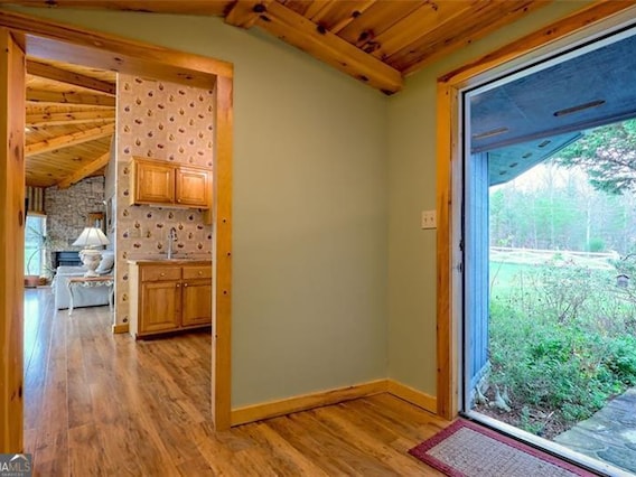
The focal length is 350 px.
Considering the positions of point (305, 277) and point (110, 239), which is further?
point (110, 239)

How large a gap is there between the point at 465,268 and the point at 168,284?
3148 millimetres

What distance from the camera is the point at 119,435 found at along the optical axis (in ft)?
5.97

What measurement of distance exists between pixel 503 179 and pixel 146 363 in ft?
12.0

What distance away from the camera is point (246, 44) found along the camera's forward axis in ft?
6.60

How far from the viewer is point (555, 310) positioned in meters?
2.76

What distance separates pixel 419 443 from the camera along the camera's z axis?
1752mm

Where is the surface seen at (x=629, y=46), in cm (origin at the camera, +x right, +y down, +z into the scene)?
(170, -104, 187)

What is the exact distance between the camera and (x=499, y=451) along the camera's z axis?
1691 millimetres

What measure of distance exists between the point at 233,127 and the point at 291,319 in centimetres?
118

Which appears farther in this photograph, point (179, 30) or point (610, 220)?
point (610, 220)

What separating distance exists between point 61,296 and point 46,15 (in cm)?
511

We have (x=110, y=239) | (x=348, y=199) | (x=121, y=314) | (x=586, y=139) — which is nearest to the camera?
(x=348, y=199)

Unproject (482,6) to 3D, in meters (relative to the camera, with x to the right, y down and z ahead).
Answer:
(0.82, -1.16, 1.73)

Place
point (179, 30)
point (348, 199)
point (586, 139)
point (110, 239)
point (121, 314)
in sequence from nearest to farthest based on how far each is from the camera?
point (179, 30) → point (348, 199) → point (586, 139) → point (121, 314) → point (110, 239)

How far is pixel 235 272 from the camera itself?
6.41ft

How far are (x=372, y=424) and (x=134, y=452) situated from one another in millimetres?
1216

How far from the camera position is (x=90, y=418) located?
78.8 inches

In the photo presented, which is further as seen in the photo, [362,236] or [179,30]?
[362,236]

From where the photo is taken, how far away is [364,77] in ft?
7.65

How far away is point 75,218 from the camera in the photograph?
1145 centimetres

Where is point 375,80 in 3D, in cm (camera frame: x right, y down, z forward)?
(39, -106, 231)

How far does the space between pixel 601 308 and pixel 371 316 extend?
68.5 inches
